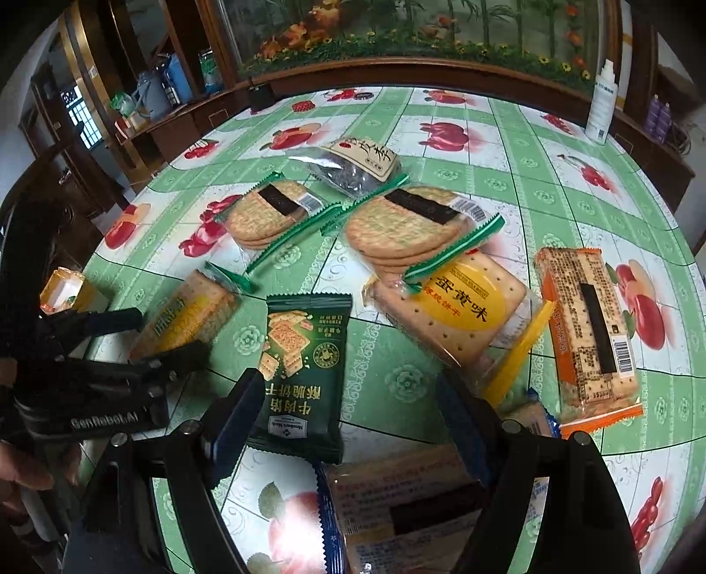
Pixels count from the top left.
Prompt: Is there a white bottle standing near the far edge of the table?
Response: Yes, a white bottle stands at the back right.

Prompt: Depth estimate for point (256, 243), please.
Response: 7.7 inches

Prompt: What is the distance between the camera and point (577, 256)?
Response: 5.3 inches

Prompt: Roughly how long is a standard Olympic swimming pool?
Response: 50 metres

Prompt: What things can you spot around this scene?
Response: Snack packets, patterned tablecloth, bottles, gripper arms, a small yellow box

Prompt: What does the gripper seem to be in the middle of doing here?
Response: Handling packaged snacks on a table

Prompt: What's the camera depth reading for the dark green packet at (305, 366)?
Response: 5.4 inches

